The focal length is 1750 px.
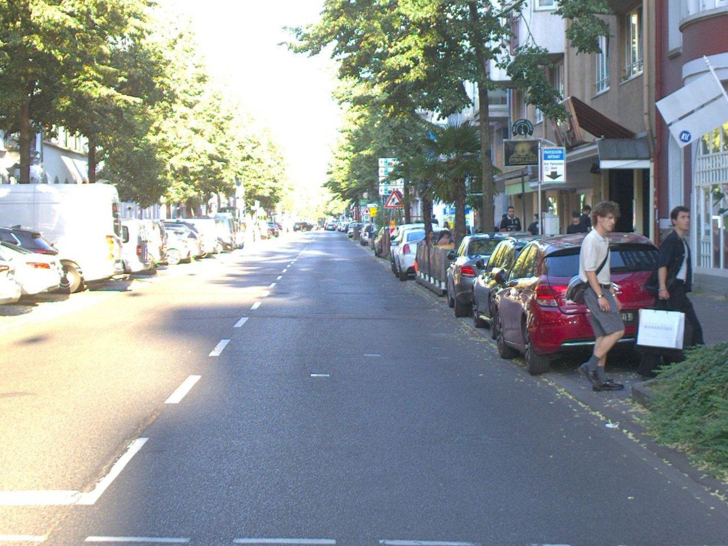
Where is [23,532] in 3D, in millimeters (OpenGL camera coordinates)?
(-1715, -1299, -8783)

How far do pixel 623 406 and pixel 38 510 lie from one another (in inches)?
282

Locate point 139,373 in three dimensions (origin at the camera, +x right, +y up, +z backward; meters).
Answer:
(-2.42, -1.07, -18.80)

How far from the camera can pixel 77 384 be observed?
1749 centimetres

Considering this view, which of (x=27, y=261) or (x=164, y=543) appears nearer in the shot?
(x=164, y=543)

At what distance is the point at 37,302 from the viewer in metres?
35.6

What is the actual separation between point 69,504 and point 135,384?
25.8ft

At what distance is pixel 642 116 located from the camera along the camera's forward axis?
42272 mm

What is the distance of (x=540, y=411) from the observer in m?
15.2

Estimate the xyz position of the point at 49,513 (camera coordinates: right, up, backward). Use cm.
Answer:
(-169, -128, -940)

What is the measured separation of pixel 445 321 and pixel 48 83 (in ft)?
60.2

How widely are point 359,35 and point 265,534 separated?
27263 millimetres

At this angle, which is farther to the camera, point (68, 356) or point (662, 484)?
point (68, 356)

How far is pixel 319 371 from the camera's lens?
1901cm

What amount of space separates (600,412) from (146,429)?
14.0ft

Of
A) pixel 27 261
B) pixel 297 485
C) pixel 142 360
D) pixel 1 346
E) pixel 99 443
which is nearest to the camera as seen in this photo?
pixel 297 485

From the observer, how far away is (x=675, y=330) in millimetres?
17020

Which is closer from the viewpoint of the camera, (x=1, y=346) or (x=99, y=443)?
(x=99, y=443)

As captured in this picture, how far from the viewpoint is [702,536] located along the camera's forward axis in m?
9.13

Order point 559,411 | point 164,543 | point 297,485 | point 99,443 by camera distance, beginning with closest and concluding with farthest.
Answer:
point 164,543 → point 297,485 → point 99,443 → point 559,411

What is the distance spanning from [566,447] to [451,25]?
24018 millimetres

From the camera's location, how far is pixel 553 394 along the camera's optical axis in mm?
16924

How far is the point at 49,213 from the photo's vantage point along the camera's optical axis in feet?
136
